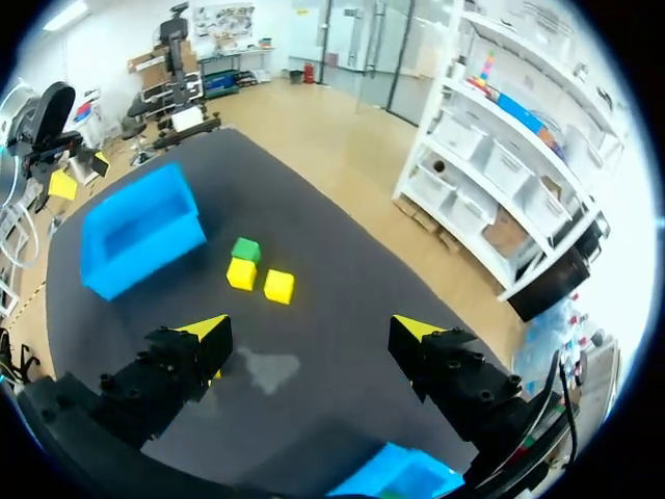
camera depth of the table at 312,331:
26 cm
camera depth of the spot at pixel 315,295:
29 cm
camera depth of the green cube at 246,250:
29 cm
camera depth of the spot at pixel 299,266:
32 cm
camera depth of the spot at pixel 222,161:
45 cm
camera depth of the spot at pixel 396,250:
128 cm
